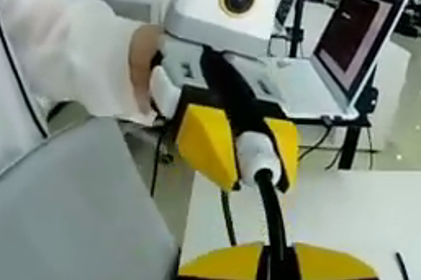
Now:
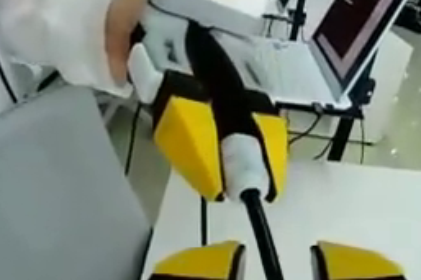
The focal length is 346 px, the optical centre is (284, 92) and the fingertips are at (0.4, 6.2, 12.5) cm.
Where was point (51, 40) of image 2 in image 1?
[76, 76]
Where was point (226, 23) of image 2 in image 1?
[237, 46]
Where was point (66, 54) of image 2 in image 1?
[91, 88]
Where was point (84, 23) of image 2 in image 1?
[107, 59]
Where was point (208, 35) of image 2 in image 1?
[222, 58]
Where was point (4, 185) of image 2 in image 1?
[42, 215]
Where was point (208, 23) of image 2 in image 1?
[221, 48]
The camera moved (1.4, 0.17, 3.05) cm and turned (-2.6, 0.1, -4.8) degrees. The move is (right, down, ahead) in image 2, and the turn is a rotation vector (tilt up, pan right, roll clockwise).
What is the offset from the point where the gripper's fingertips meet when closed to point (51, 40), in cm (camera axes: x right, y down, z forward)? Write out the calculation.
Match in image 1: (76, 76)
Lens distortion: too large to triangulate
Depth by eye ≈ 25.1 cm
Right of the camera ≈ -20.5 cm
Down from the camera ≈ -4.6 cm
From the fingertips = (right, down, depth) - fingertips = (-20.5, -4.6, 25.1) - (0.4, 6.2, 12.5) = (-20.9, -10.8, 12.6) cm
Between the fingers? no
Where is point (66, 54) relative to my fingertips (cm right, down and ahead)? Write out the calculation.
Match in image 1: (91, 88)
Lens distortion: too large to triangulate
Depth by eye ≈ 25.6 cm
Right of the camera ≈ -19.0 cm
Down from the camera ≈ -3.2 cm
From the fingertips = (right, down, depth) - fingertips = (-19.0, -3.2, 25.6) - (0.4, 6.2, 12.5) = (-19.4, -9.4, 13.1) cm
Between the fingers? no
